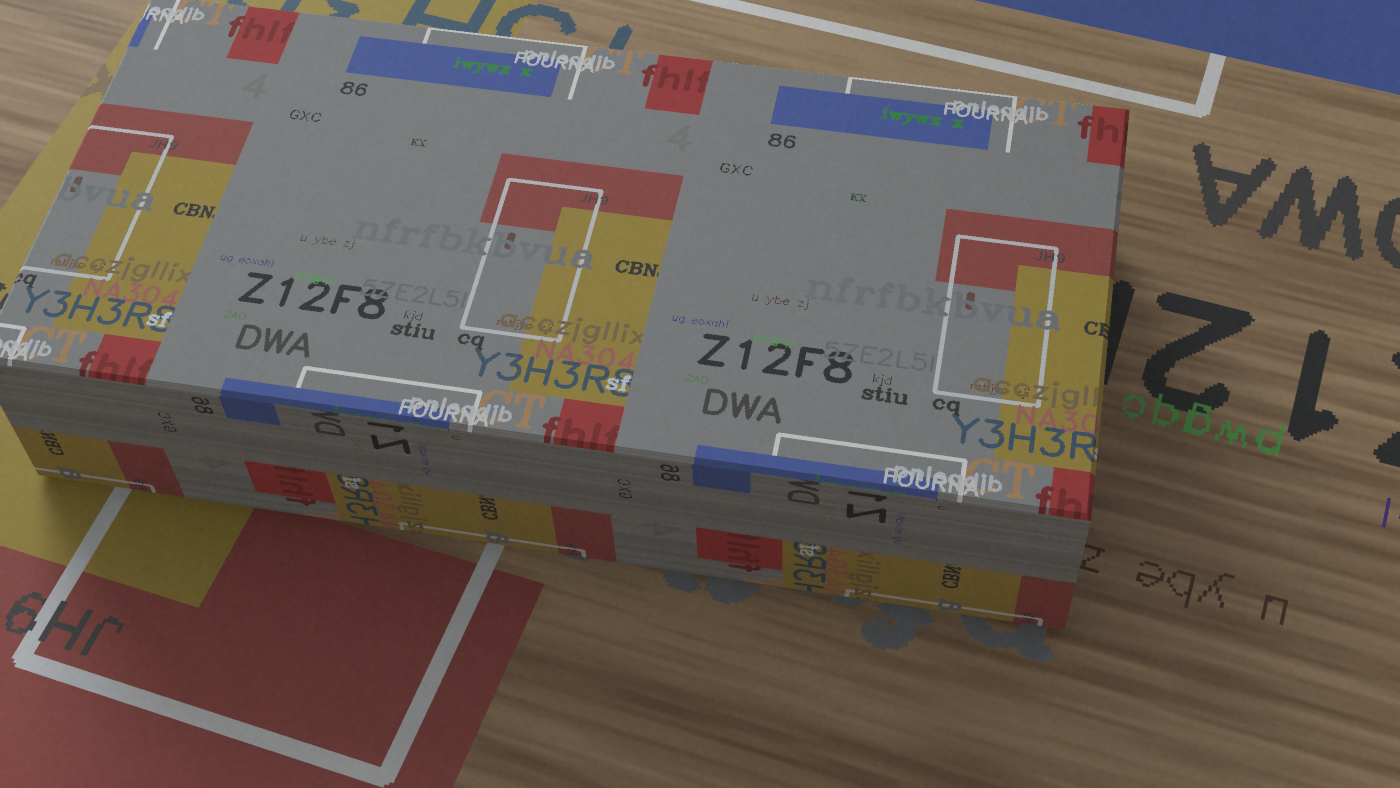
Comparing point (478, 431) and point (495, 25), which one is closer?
point (478, 431)

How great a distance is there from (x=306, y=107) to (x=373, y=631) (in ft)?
0.304

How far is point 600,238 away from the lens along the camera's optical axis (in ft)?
1.110

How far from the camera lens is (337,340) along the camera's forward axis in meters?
0.328

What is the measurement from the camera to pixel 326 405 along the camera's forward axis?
321mm

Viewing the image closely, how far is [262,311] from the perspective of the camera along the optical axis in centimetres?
33.2

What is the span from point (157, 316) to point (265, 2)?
4.49 inches

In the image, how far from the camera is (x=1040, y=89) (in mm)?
403

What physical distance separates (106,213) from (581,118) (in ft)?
0.269

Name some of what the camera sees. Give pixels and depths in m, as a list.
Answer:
- box (584, 304): 0.331 m

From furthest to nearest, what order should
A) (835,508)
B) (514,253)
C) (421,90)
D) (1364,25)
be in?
(1364,25) > (421,90) > (514,253) > (835,508)

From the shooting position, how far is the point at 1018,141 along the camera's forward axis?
348 millimetres

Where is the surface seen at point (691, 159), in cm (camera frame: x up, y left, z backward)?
(4.0, 0.1, -34.8)

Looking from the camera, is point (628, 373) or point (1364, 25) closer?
point (628, 373)

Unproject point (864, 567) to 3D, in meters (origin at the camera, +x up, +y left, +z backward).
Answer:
(-0.028, -0.026, -0.329)

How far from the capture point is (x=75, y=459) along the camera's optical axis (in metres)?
0.349

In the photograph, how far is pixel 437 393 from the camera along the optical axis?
1.054 ft

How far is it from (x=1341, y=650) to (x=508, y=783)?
13.6 centimetres
